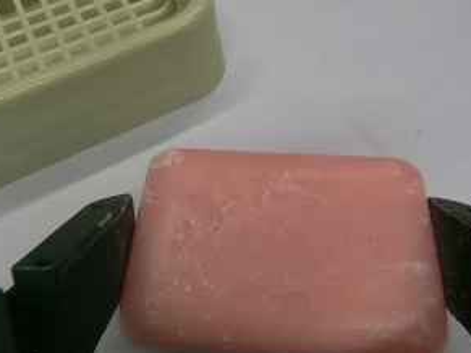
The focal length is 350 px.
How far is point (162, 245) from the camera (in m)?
0.08
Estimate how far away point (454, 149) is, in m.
0.13
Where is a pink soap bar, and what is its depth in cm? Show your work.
Pixel: (284, 261)
Opposite edges: (132, 249), (436, 263)
Apparent span = sqrt((436 - 132)^2 + (263 - 249)^2) = 304 px
Real span: about 6.9 cm
Distance from the camera = focal length * real span / apparent span = 350 * 6.9 / 304 = 7.9 cm
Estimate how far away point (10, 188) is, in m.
0.13
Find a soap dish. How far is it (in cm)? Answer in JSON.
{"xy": [34, 76], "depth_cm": 10.5}
